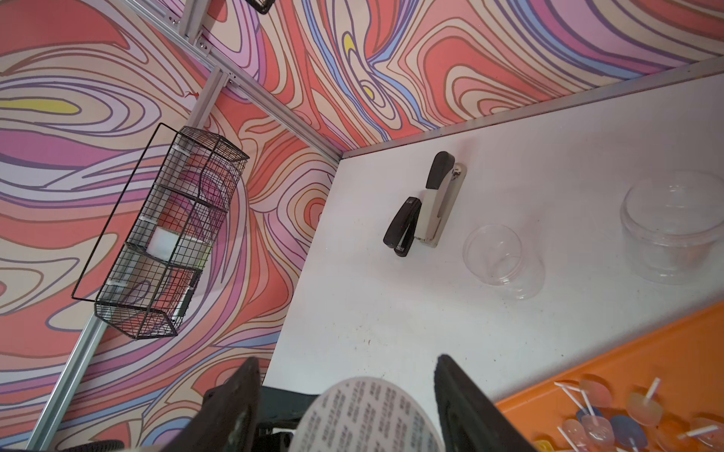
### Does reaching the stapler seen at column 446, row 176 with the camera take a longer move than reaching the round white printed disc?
Yes.

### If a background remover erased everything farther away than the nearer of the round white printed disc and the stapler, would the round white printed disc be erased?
No.

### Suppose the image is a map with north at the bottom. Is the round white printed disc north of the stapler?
Yes.

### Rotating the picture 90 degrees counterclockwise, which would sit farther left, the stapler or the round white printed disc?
The stapler.

